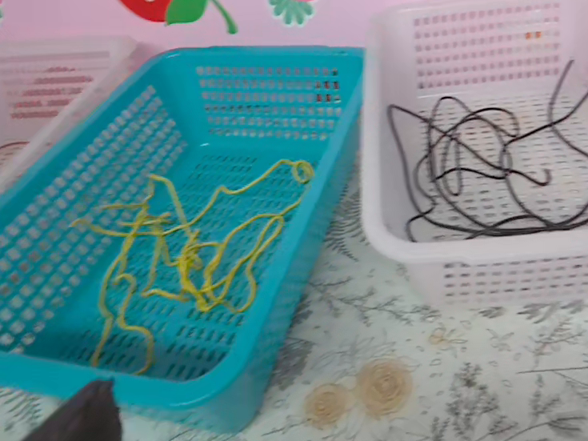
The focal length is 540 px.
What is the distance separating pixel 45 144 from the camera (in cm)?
53.1

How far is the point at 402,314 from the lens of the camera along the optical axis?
42.8cm

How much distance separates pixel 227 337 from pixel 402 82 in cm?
30.8

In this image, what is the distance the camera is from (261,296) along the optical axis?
1.104 ft

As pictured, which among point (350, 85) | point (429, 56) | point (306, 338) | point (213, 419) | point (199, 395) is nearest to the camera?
point (199, 395)

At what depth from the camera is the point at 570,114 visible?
0.507 meters

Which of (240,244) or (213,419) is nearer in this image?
(213,419)

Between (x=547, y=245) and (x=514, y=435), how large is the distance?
0.120 meters

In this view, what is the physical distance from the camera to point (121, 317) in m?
0.490

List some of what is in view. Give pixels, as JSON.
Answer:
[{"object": "black cable", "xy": [494, 163]}, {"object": "yellow cable", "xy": [196, 245]}]

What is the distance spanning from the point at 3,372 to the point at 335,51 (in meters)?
0.352

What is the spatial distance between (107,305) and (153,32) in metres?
0.338

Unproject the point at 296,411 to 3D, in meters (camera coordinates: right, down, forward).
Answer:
(0.006, 0.117, 0.402)

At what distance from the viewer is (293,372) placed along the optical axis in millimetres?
422

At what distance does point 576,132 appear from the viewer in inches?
19.74

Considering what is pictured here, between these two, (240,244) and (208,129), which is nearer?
(240,244)

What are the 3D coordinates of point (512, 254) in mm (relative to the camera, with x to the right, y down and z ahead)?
(128, 18, 306)

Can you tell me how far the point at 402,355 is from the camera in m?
0.406
